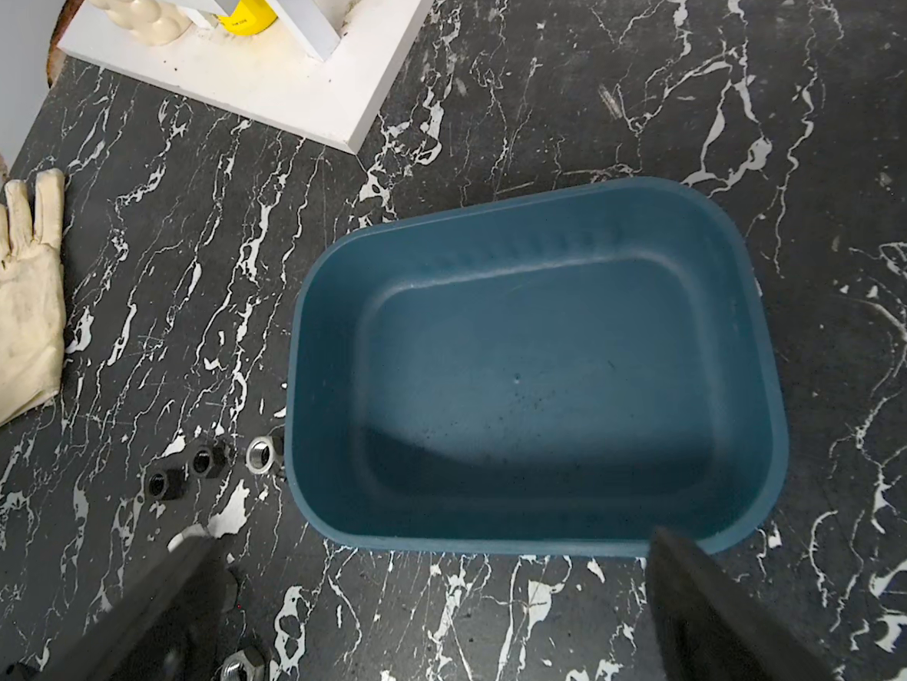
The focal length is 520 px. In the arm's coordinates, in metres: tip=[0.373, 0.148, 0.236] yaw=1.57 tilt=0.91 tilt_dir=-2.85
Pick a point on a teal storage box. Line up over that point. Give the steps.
Teal storage box: pixel (518, 373)
Where the gripper would land: (575, 519)
Offset right in the picture ≈ -0.028 m
Offset up in the picture ≈ 0.076 m
Picture right, in the arm's axes = (cos(yaw), sin(yaw)) = (cos(1.57), sin(1.57)) = (0.001, 1.000)
Picture up, in the arm's axes = (-sin(yaw), cos(yaw)) = (-1.000, 0.001)
Move = offset right × picture right + offset up × picture up = -0.028 × (0.001, 1.000) + 0.076 × (-1.000, 0.001) = (-0.076, -0.028) m
Target = tip + move = (0.373, 0.148) + (-0.076, -0.028) = (0.297, 0.120) m
Length of the move = √((-0.076)² + (-0.028)²) = 0.081 m
Lined up already (within 0.02 m)? 0.081 ≥ 0.02, so no
